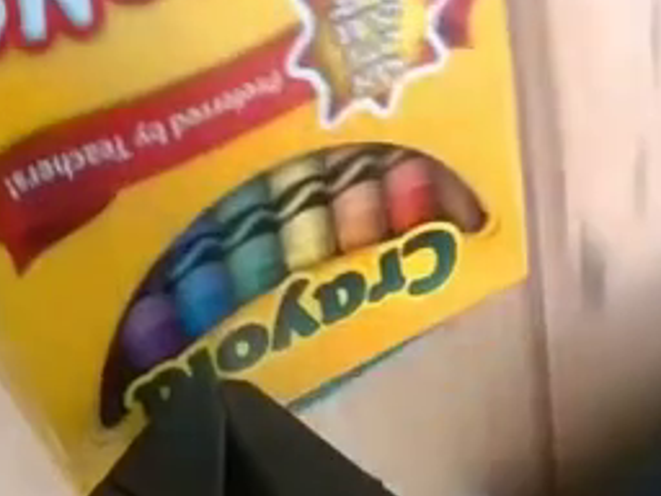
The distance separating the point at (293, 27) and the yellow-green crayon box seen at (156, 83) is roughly 1.7 cm.
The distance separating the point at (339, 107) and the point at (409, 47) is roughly 1.2 cm.
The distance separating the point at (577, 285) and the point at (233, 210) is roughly 10.0 cm.
